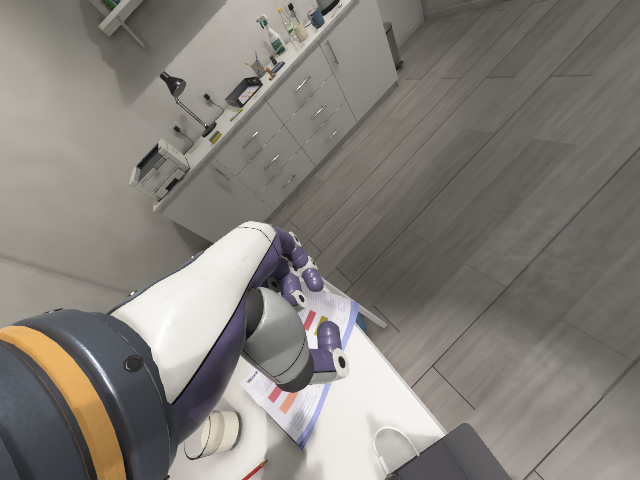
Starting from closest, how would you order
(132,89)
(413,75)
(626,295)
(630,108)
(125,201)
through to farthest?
(626,295)
(630,108)
(132,89)
(125,201)
(413,75)

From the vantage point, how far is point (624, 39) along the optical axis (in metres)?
1.266

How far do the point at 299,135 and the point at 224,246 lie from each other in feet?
6.670

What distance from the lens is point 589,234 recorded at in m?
0.941

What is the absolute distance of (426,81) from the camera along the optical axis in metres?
2.020

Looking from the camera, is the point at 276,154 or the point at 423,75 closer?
the point at 276,154

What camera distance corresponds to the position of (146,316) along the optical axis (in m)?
0.066

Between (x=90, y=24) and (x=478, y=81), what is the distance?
2658 millimetres

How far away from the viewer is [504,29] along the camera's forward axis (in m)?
1.818

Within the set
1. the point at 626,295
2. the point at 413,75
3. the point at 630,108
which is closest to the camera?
the point at 626,295

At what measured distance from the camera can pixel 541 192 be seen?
1111 mm

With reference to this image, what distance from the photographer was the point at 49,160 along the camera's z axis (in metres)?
1.655

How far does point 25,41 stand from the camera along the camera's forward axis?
137.2 cm

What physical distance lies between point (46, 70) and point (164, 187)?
3.200 ft

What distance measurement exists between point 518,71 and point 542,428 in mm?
2021

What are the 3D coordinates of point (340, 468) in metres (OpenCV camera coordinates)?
(0.036, 0.396, 0.396)

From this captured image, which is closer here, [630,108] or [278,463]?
[278,463]

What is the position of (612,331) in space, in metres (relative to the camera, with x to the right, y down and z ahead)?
(1.006, 0.315, 0.786)

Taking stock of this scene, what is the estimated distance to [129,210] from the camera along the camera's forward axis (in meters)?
2.047

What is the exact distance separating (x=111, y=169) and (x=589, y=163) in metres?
3.056

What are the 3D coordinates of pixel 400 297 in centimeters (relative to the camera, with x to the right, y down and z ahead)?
(43.0, 30.7, 121.9)

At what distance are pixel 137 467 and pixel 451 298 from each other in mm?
1259

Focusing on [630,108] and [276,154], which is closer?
[630,108]
